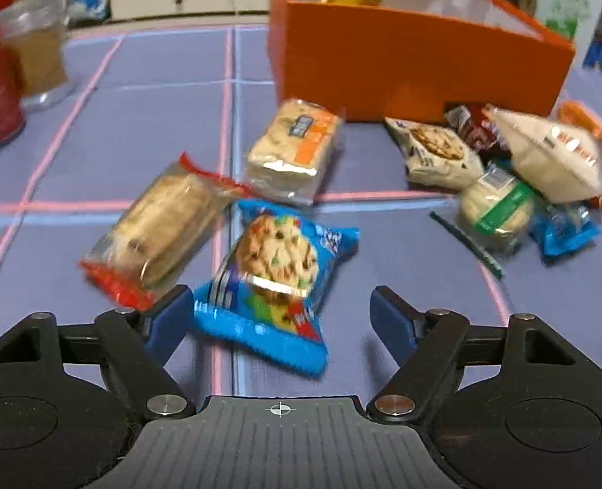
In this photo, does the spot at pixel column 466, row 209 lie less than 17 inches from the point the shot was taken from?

yes

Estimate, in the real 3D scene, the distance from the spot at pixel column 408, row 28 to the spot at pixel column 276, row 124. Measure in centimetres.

They're about 13 centimetres apart.

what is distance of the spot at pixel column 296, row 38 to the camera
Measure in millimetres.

247 millimetres.

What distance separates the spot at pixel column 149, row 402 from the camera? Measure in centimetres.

Estimated at 6 centimetres.

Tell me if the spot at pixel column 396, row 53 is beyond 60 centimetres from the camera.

no

